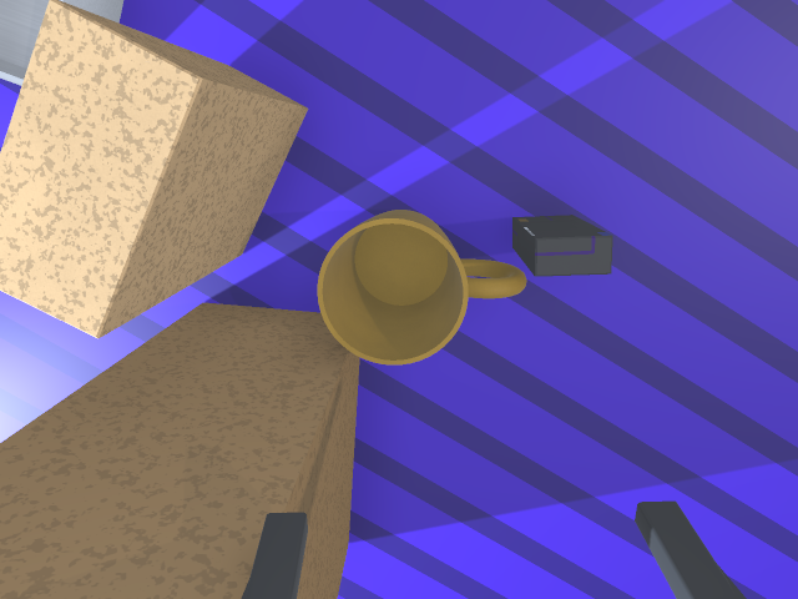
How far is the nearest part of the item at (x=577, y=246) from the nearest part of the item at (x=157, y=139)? 13.5 centimetres
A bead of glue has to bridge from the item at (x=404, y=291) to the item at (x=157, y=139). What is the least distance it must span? 5.3 centimetres
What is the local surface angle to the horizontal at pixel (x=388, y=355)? 86°
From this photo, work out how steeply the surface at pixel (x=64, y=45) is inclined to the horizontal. 0°
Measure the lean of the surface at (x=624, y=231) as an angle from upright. 90°
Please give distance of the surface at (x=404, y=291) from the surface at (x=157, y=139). 19.8 centimetres
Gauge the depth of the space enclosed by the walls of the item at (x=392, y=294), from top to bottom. 8.2 centimetres
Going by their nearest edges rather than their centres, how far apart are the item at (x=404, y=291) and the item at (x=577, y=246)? 0.4 centimetres
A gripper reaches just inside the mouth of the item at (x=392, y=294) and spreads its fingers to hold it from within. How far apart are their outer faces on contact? 6.7 centimetres
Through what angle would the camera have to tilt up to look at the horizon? 75°
